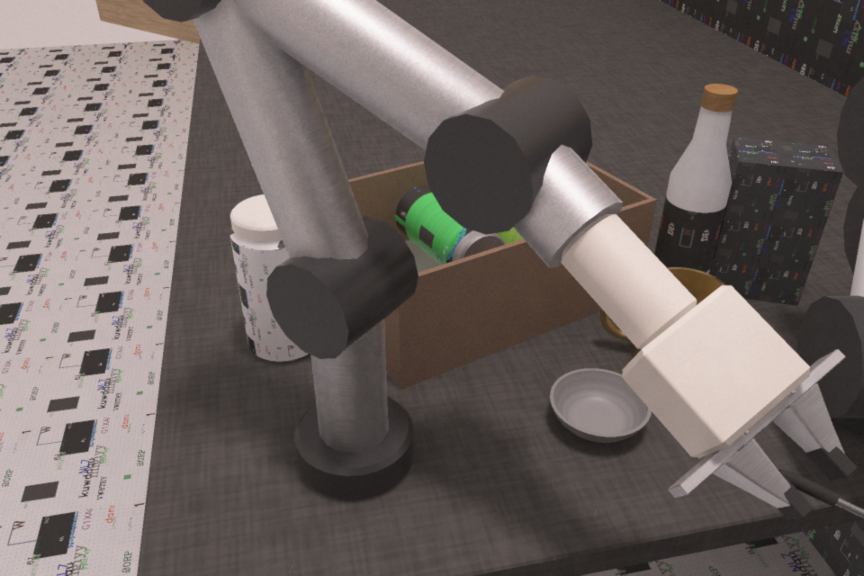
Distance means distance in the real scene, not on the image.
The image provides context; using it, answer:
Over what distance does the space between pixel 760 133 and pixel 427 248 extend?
0.735 m

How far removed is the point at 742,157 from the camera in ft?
2.470

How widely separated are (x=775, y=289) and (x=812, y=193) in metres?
0.116

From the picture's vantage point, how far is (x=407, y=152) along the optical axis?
45.14 inches

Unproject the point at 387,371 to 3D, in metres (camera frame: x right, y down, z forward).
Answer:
(-0.043, 0.079, 0.716)

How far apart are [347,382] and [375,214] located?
1.053ft

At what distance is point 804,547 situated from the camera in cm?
159.7

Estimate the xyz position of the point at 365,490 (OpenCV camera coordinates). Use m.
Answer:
(-0.052, 0.158, 0.585)

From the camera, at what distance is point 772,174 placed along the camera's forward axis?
74.4cm

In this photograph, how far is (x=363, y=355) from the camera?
0.537 m

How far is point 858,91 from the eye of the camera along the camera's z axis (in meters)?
0.621

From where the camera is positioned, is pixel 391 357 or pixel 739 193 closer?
pixel 391 357

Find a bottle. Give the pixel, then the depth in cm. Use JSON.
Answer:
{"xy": [698, 187], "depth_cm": 73.8}

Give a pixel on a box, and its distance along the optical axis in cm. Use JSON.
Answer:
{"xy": [774, 217], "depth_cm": 76.8}

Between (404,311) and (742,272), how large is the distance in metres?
0.394

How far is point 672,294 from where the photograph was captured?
1.334 ft

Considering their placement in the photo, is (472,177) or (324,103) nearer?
(472,177)

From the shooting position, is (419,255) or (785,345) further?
(419,255)

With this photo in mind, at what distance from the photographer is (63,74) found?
411.8 centimetres
